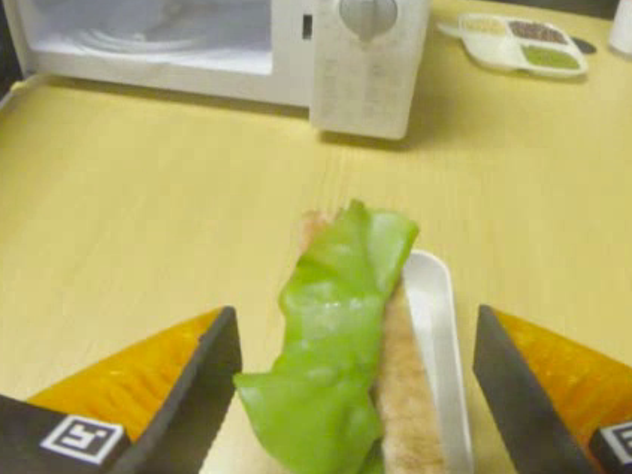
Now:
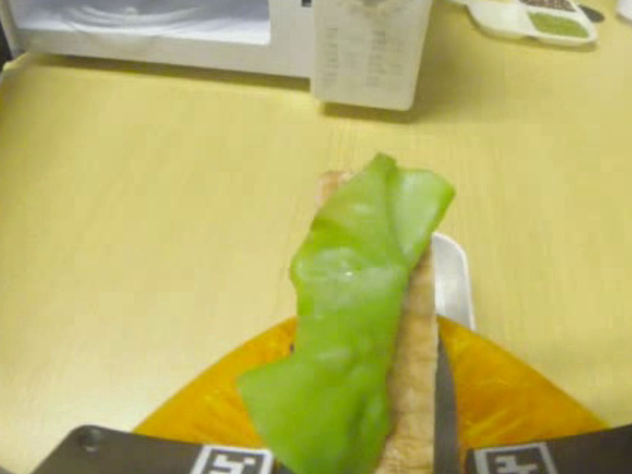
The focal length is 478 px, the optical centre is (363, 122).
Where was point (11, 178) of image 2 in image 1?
[18, 193]
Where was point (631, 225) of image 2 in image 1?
[615, 249]
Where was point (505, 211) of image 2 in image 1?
[492, 236]
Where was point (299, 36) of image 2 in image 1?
[299, 67]
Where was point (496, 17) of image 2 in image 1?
[489, 49]
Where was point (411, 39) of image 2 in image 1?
[405, 72]
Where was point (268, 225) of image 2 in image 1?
[264, 245]
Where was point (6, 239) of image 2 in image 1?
[12, 251]
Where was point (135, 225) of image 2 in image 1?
[137, 242]
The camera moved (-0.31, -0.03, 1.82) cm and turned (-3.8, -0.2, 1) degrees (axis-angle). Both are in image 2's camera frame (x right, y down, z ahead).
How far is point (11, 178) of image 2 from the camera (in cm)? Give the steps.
In image 1: (18, 193)
Lens distortion: too large to triangulate
Depth ≈ 31.2 cm
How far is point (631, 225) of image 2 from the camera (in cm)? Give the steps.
In image 1: (615, 249)
Lens distortion: too large to triangulate
Depth ≈ 32.3 cm
